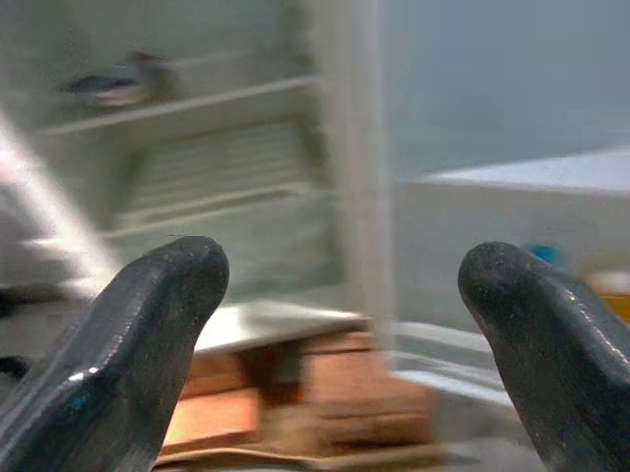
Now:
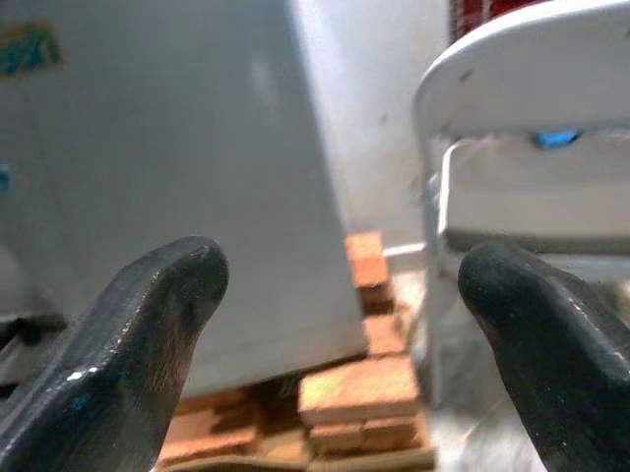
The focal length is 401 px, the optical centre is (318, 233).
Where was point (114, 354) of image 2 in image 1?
on the gripper
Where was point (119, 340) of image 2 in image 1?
on the gripper
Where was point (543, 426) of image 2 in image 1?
on the gripper
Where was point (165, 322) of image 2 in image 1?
on the gripper
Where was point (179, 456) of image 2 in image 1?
hidden
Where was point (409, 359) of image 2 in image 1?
hidden
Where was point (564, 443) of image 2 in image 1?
on the gripper
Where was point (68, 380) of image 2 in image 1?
on the gripper
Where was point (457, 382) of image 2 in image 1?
hidden
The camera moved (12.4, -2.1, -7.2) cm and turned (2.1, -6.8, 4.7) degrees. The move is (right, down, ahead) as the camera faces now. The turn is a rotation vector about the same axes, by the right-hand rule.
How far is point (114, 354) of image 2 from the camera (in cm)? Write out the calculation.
Match in image 1: it moves with the camera, so can't triangulate
Estimated depth ≈ 5.8 cm
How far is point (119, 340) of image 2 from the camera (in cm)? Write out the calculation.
Match in image 1: it moves with the camera, so can't triangulate
Estimated depth ≈ 6.0 cm
